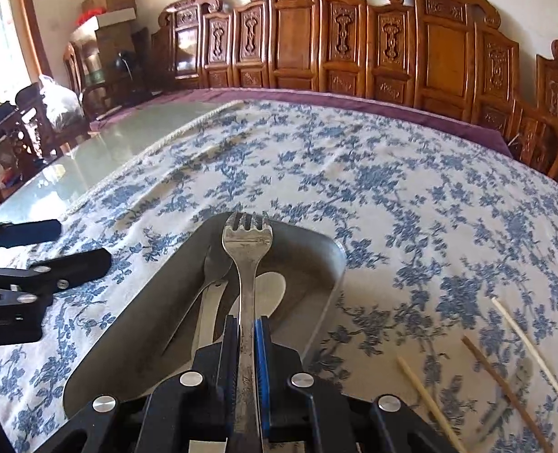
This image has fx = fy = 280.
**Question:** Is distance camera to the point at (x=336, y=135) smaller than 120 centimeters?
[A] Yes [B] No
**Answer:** [A]

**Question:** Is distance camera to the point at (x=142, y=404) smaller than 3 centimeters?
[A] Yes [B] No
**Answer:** [B]

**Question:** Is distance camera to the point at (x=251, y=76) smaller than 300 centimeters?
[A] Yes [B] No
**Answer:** [A]

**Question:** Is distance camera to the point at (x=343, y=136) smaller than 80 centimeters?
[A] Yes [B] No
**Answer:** [A]

